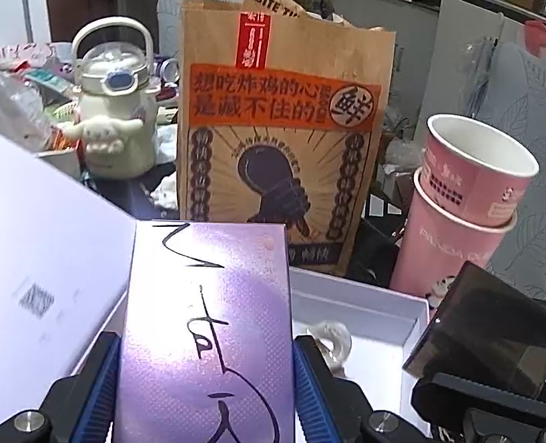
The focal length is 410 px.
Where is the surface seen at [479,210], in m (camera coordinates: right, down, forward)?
(0.138, -0.008, 0.248)

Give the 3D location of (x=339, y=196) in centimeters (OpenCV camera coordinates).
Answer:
(5.3, -2.0, 32.4)

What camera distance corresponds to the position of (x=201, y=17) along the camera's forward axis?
22.6 centimetres

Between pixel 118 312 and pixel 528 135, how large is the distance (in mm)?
805

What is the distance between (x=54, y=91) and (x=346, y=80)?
1.767 feet

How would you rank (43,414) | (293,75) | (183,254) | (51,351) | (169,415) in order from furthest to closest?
(293,75) → (51,351) → (183,254) → (169,415) → (43,414)

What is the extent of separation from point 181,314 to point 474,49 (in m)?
1.64

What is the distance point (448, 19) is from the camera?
143.1 centimetres

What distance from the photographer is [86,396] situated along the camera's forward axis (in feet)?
0.26

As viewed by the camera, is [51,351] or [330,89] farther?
[330,89]

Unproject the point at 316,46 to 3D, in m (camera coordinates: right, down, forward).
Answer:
(0.031, -0.114, 0.251)

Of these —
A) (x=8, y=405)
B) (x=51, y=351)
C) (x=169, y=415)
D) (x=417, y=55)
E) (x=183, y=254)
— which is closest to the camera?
(x=169, y=415)

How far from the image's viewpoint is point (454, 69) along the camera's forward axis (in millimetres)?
1482

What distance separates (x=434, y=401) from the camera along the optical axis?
0.11 metres

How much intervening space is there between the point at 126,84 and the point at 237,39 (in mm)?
215

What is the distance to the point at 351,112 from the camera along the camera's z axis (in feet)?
0.93

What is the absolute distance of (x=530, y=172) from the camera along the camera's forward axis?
0.23 meters

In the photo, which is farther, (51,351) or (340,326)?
(340,326)

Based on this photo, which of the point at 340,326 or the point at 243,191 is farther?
the point at 243,191

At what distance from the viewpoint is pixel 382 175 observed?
166.4 centimetres

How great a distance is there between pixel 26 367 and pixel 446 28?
1.76 metres

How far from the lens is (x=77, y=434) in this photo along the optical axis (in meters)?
0.07

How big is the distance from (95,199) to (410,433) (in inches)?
11.57
